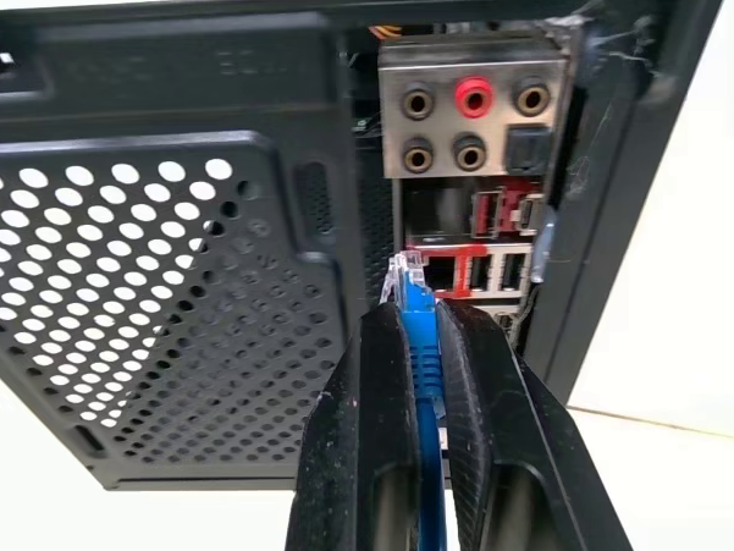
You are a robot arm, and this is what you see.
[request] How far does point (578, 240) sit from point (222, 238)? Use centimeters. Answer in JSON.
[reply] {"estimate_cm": 8.9}
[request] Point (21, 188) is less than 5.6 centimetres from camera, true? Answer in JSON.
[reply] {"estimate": false}
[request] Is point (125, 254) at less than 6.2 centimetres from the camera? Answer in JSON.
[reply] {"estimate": false}
